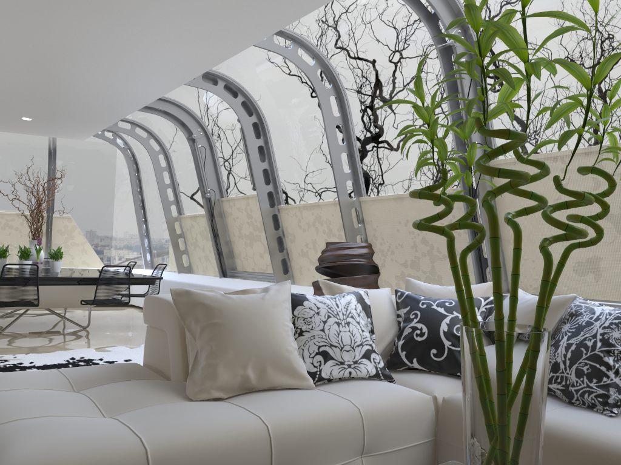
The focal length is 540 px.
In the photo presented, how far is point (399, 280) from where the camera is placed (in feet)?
18.1

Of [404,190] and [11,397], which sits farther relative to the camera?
[404,190]

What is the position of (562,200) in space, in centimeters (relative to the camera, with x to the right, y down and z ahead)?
(186, -24, 398)

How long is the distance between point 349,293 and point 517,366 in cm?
185

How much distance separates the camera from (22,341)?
6.24 metres

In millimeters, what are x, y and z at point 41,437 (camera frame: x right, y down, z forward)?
(-847, 646, 1693)

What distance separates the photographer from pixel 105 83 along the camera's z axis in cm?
586

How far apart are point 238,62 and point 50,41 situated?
1988 millimetres

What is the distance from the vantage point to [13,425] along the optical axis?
5.96 feet

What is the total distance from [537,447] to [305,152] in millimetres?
5374

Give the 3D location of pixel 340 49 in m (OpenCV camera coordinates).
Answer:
(0.29, -1.77, 5.21)

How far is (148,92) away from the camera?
614 cm

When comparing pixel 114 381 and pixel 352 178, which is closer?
pixel 114 381

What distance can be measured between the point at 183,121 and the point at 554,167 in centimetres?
536

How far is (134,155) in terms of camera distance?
10299mm

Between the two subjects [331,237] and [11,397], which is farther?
[331,237]

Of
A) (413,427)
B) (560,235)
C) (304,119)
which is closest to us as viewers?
(560,235)

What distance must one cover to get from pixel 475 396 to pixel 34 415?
1.58 metres

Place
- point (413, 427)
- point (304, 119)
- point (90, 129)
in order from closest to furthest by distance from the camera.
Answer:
point (413, 427) → point (304, 119) → point (90, 129)

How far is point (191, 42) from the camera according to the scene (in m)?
4.62

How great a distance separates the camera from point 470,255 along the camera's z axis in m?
4.75

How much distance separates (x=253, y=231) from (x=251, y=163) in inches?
46.4

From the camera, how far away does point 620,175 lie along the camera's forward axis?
3.63 meters
